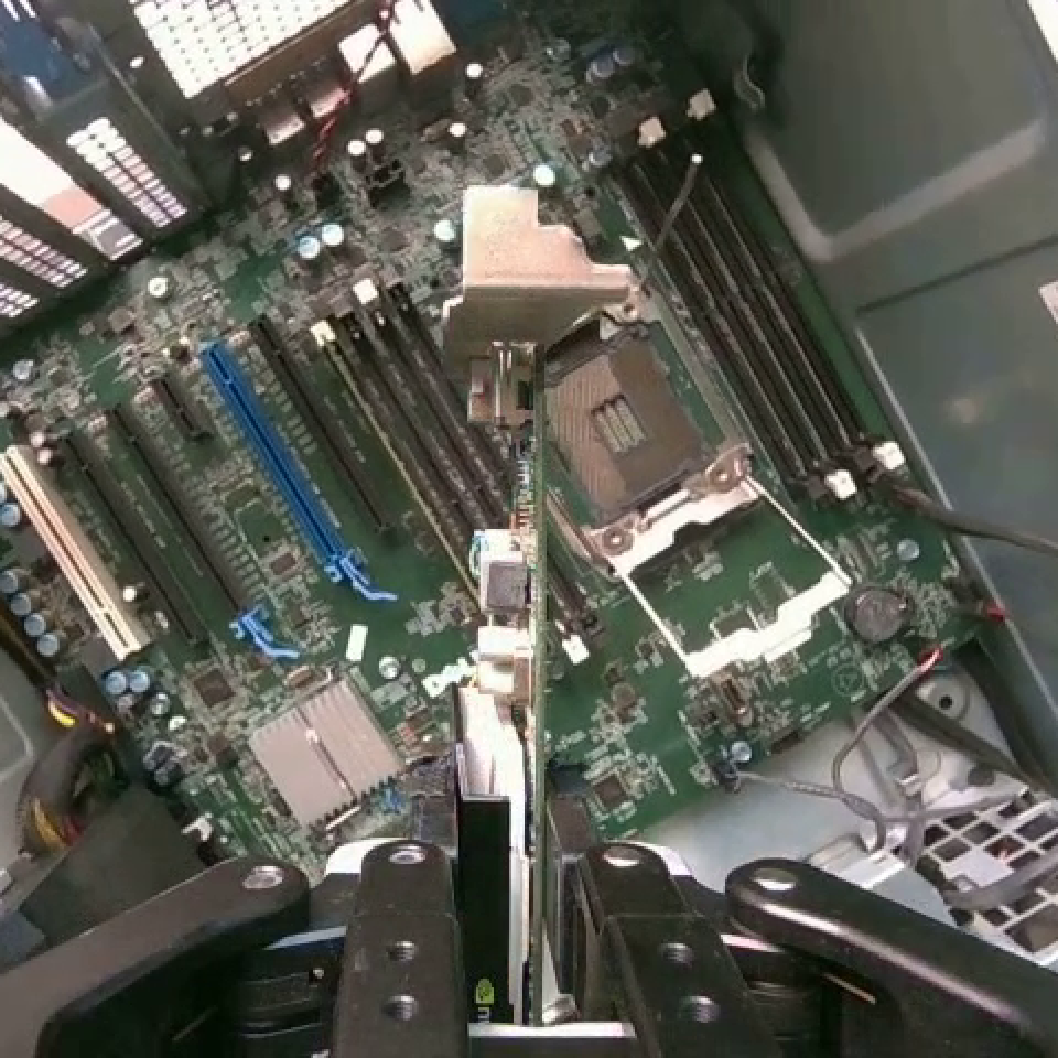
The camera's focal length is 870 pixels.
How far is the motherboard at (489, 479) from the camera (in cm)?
32.7
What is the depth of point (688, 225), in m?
0.32
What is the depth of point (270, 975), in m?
0.10
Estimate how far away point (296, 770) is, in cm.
32.1
